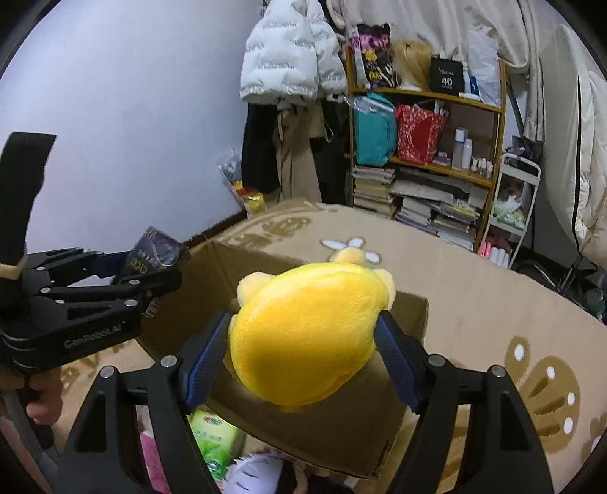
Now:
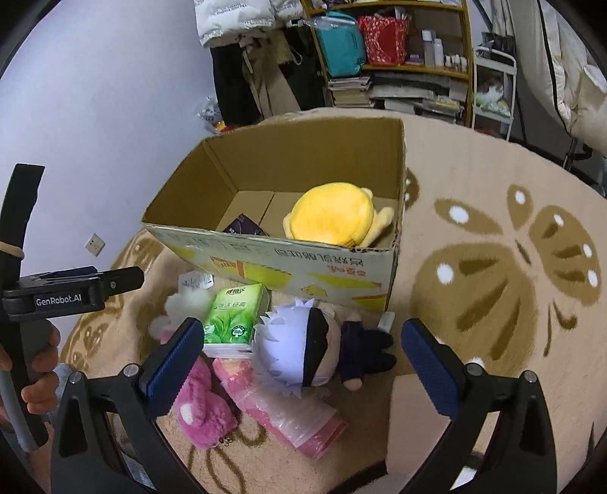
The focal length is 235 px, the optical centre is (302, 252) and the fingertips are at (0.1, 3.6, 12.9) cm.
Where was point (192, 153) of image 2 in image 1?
[195, 254]
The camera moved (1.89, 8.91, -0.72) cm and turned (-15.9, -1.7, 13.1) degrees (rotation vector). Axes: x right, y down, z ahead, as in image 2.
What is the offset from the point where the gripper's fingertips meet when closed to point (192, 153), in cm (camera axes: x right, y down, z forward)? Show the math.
Same point in image 1: (195, 254)
Lens distortion: too large to triangulate
Estimated depth ≈ 25.5 cm
Right of the camera ≈ -14.0 cm
Down from the camera ≈ -12.5 cm
Offset = (right, down, depth) - fingertips = (-14.0, -12.5, 25.5) - (0.1, 3.6, 12.9) = (-14.1, -16.1, 12.6) cm
Between the fingers? no
